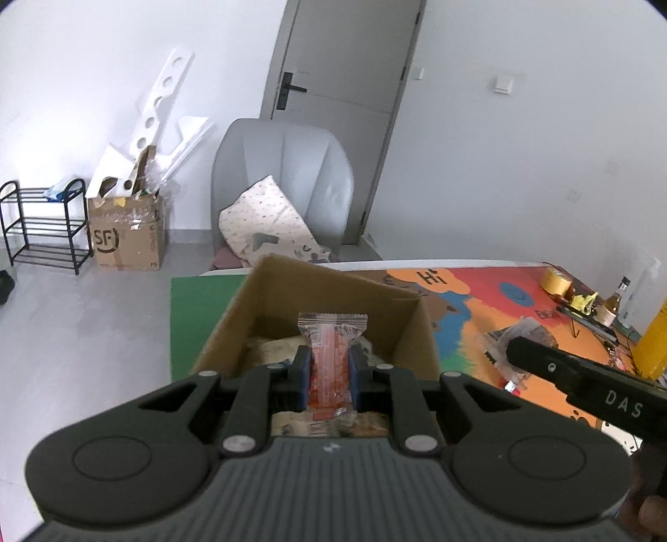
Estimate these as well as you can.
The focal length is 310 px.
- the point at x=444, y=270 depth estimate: 59.0 cm
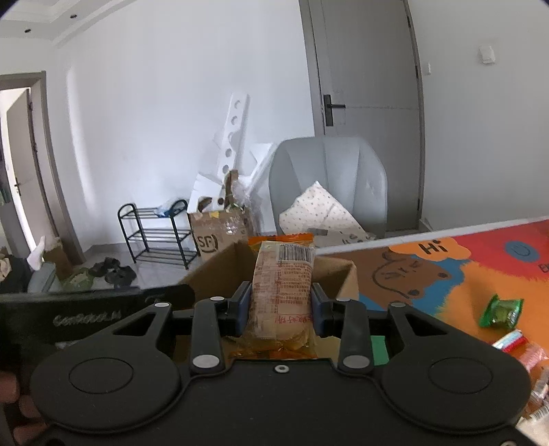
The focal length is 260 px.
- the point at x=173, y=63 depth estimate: 152.2 cm
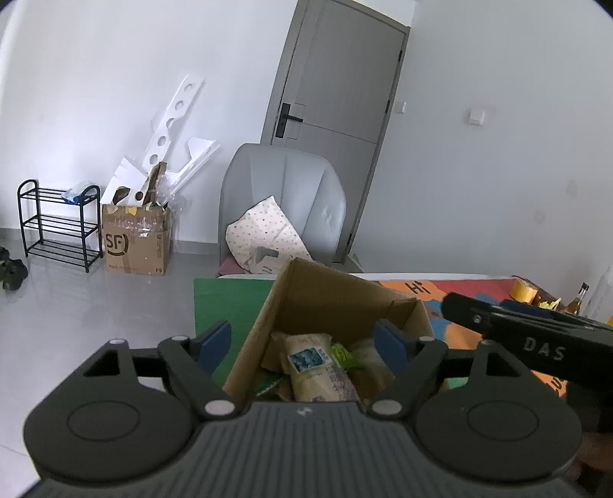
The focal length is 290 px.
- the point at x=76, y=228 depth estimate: 141.8 cm
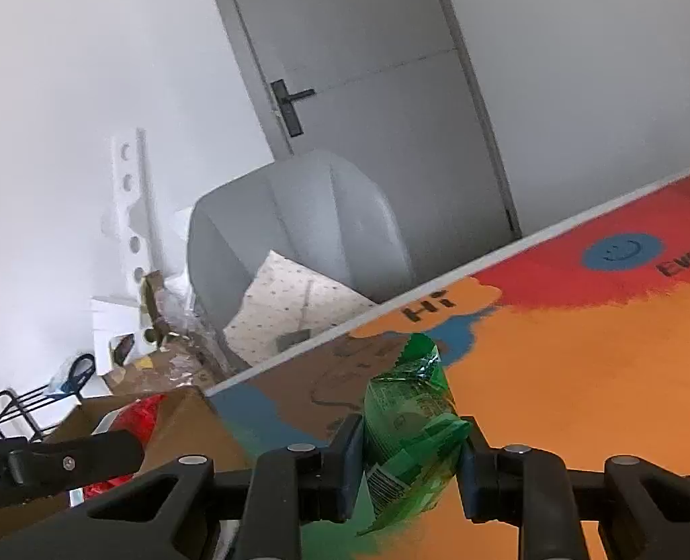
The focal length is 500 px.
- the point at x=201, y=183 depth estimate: 185.0 cm
